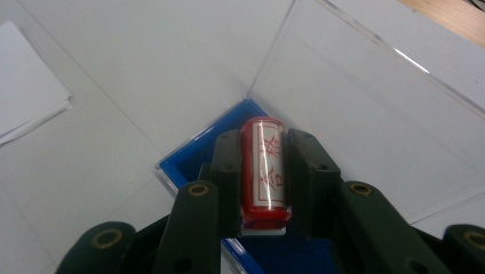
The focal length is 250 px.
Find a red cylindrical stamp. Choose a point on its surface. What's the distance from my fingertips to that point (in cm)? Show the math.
Where the fingertips would meet: at (261, 155), depth ≈ 11.2 cm
Red cylindrical stamp: at (267, 214), depth ≈ 8.9 cm
Ahead = object depth - fingertip depth = 8.9 - 11.2 = -2.3 cm
Right of the fingertips ≈ 0.0 cm
Down from the fingertips ≈ 1.9 cm
Total distance = √(ahead² + right² + down²) = √((-2.3)² + 0.0² + 1.9²) = 3.0 cm
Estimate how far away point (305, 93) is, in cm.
21.5
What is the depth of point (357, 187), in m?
0.073
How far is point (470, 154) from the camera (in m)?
0.203
